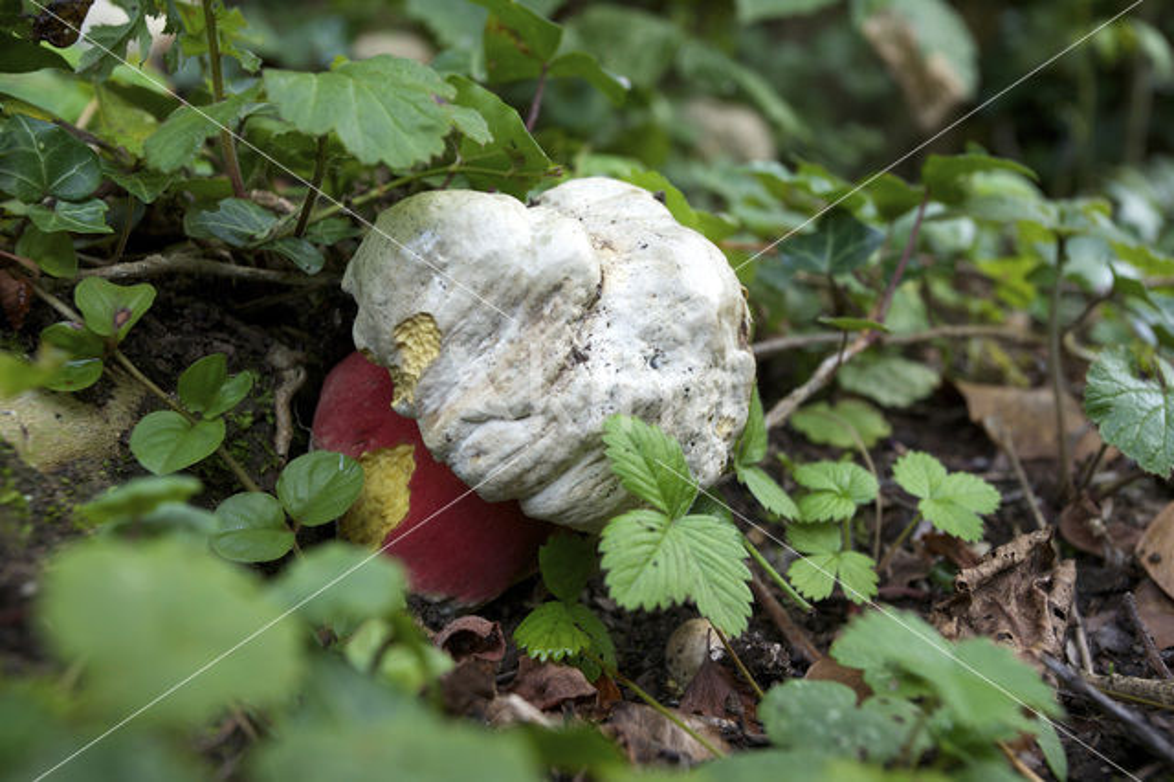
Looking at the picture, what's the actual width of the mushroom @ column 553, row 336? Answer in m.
~0.138 metres.

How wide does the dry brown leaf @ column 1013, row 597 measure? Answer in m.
~0.054 metres.

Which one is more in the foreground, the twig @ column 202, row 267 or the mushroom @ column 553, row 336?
The mushroom.

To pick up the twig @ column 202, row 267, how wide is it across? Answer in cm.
~0.5 centimetres.

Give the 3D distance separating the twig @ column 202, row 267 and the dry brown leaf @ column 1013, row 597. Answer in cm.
~32.5 centimetres.

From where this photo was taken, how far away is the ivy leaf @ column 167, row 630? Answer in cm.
~23.7 centimetres.

